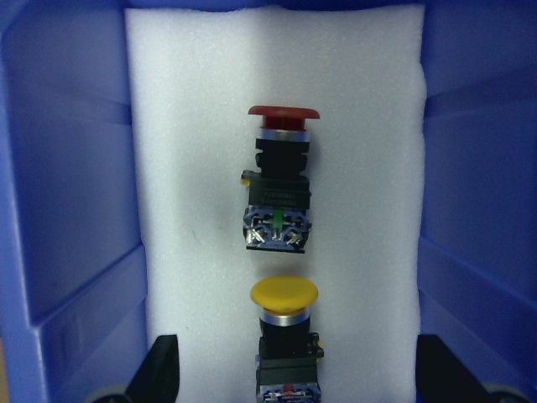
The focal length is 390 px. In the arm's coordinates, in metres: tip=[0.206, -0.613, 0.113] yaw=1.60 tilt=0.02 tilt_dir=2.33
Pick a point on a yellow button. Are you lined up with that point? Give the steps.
Yellow button: at (282, 294)
Spot straight below the gripper: (292, 297)
Gap right in the picture ≈ -0.005 m
Gap up in the picture ≈ 0.000 m
Picture right, in the arm's axes = (cos(yaw), sin(yaw)) = (cos(1.60), sin(1.60)) = (-0.029, 1.000)
Picture up, in the arm's axes = (-sin(yaw), cos(yaw)) = (-1.000, -0.029)
Move = gap right × picture right + gap up × picture up = -0.005 × (-0.029, 1.000) + 0.000 × (-1.000, -0.029) = (0.000, -0.005) m
Goal = tip + move = (0.206, -0.613) + (0.000, -0.005) = (0.206, -0.618) m
Distance to move = √(0.000² + (-0.005)²) = 0.005 m
Lined up (within 0.02 m)? 0.005 < 0.02, so yes
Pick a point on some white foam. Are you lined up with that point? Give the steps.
White foam: at (204, 66)
Spot straight below the gripper: (292, 297)
Gap right in the picture ≈ -0.046 m
Gap up in the picture ≈ 0.129 m
Picture right, in the arm's axes = (cos(yaw), sin(yaw)) = (cos(1.60), sin(1.60)) = (-0.029, 1.000)
Picture up, in the arm's axes = (-sin(yaw), cos(yaw)) = (-1.000, -0.029)
Move = gap right × picture right + gap up × picture up = -0.046 × (-0.029, 1.000) + 0.129 × (-1.000, -0.029) = (-0.128, -0.050) m
Goal = tip + move = (0.206, -0.613) + (-0.128, -0.050) = (0.078, -0.663) m
Distance to move = √((-0.128)² + (-0.050)²) = 0.137 m
Lined up (within 0.02 m)? 0.137 ≥ 0.02, so no
